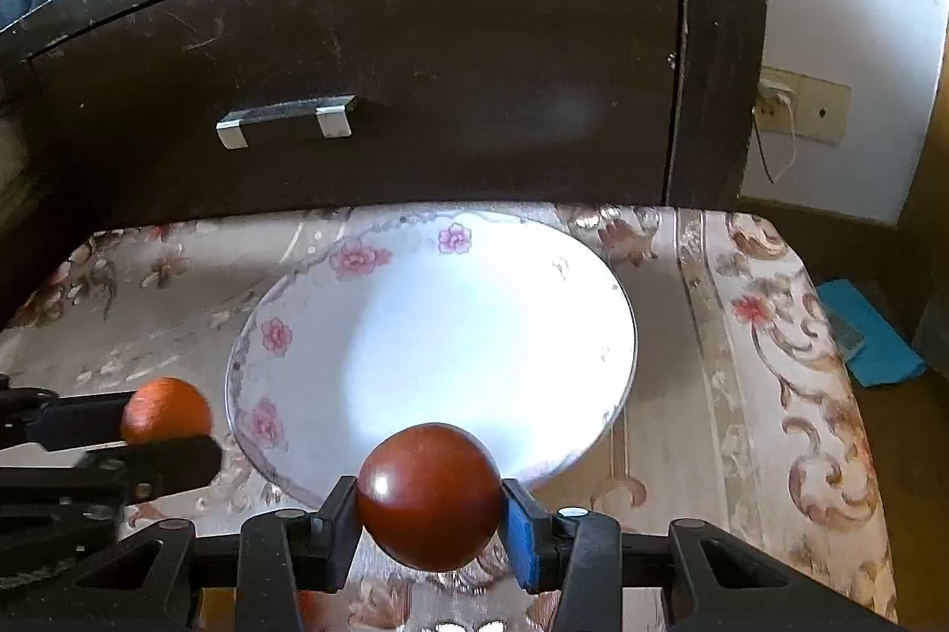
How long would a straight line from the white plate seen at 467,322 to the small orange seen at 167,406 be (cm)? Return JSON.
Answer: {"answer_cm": 15.3}
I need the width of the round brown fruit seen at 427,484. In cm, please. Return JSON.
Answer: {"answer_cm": 3.5}
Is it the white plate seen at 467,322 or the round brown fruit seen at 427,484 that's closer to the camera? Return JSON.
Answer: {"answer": "round brown fruit"}
